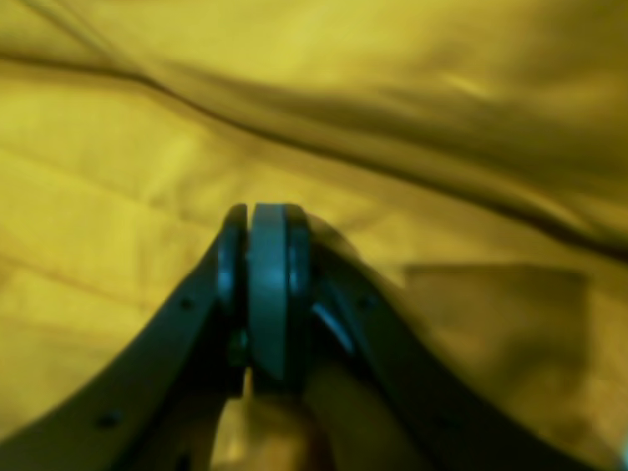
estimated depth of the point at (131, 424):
5.5 centimeters
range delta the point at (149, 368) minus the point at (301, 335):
-2.4 centimeters
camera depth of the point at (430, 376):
7.1 centimeters
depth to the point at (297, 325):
9.0 centimeters
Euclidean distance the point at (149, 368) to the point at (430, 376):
4.3 centimeters
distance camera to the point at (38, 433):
5.2 centimeters
